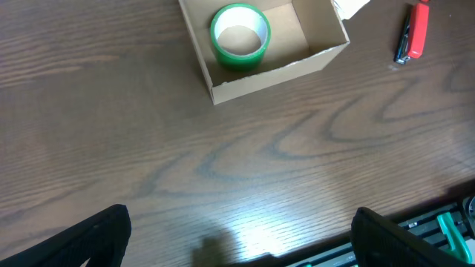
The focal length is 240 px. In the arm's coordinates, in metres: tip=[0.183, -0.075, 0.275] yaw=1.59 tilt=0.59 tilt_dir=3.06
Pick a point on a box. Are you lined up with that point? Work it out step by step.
Box: at (309, 39)
Where the gripper would land: (226, 179)
Offset right in the picture ≈ 0.135 m
Offset up in the picture ≈ 0.233 m
Picture right, in the arm's axes = (cos(yaw), sin(yaw)) = (cos(1.59), sin(1.59)) = (-0.019, 1.000)
Picture up, in the arm's axes = (-sin(yaw), cos(yaw)) = (-1.000, -0.019)
Move = offset right × picture right + offset up × picture up = 0.135 × (-0.019, 1.000) + 0.233 × (-1.000, -0.019) = (-0.236, 0.131) m
Goal = tip + move = (0.183, -0.075) + (-0.236, 0.131) = (-0.053, 0.056) m
Length of the move = √((-0.236)² + 0.131²) = 0.270 m
Lined up (within 0.02 m)? 0.270 ≥ 0.02, so no
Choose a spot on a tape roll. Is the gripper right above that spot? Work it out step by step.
Tape roll: at (238, 14)
Where the gripper would land: (226, 179)
Offset right in the picture ≈ 0.014 m
Offset up in the picture ≈ 0.258 m
Picture right, in the arm's axes = (cos(yaw), sin(yaw)) = (cos(1.59), sin(1.59)) = (-0.019, 1.000)
Picture up, in the arm's axes = (-sin(yaw), cos(yaw)) = (-1.000, -0.019)
Move = offset right × picture right + offset up × picture up = 0.014 × (-0.019, 1.000) + 0.258 × (-1.000, -0.019) = (-0.258, 0.009) m
Goal = tip + move = (0.183, -0.075) + (-0.258, 0.009) = (-0.075, -0.066) m
Length of the move = √((-0.258)² + 0.009²) = 0.258 m
Lined up (within 0.02 m)? 0.258 ≥ 0.02, so no
